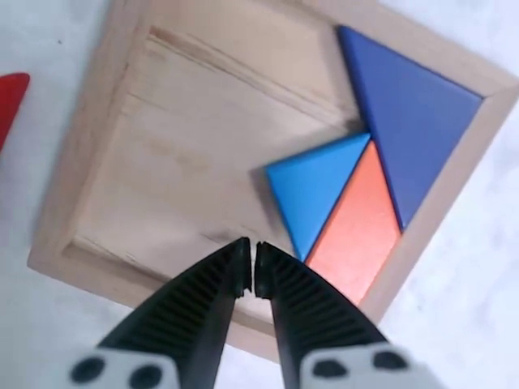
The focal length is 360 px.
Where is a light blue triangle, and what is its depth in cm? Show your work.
Position in the image: (311, 182)
Edge pixels: (273, 164), (338, 199)
Size in the image = √((338 - 273)² + (199 - 164)²) = 74 px
True size ≈ 2.3 cm
Distance = focal length × true size / size in the image = 360 × 2.3 / 74 = 11.2 cm
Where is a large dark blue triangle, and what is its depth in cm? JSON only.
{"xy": [414, 130], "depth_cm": 11.0}
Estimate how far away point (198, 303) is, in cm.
9.4
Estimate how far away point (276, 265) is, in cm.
11.0
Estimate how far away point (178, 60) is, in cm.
11.1
